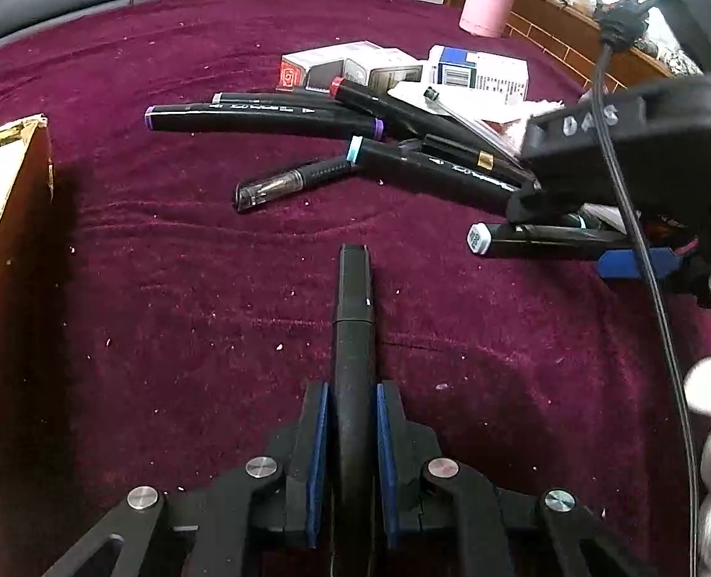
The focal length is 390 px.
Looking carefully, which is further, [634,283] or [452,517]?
[634,283]

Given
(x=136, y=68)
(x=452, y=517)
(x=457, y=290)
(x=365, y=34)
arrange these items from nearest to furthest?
(x=452, y=517) < (x=457, y=290) < (x=136, y=68) < (x=365, y=34)

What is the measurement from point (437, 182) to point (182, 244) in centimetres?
13.0

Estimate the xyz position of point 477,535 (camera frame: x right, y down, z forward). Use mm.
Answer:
(21, 42, 54)

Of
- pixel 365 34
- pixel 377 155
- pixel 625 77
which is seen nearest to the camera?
pixel 377 155

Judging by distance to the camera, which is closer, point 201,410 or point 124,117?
point 201,410

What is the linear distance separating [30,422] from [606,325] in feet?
0.85

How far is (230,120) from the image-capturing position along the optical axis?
20.0 cm

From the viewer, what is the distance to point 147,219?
15.8 centimetres

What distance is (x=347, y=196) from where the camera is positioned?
18.8 centimetres

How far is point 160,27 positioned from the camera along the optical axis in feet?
1.06

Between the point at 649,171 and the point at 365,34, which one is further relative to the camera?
the point at 365,34

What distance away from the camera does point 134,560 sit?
0.04 meters

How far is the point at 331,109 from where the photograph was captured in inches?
8.32

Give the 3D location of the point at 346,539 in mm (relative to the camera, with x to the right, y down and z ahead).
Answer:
(-2, 67, 88)

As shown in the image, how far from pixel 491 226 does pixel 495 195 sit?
3.1 centimetres

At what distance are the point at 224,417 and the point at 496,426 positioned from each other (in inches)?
3.78

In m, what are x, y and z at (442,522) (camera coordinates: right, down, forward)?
(0.017, 0.045, 0.063)

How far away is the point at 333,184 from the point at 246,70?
6.22 inches

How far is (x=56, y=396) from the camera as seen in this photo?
0.342 feet

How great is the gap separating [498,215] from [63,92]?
1.149ft

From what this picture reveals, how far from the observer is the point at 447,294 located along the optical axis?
0.16 metres

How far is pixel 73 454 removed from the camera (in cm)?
9.5
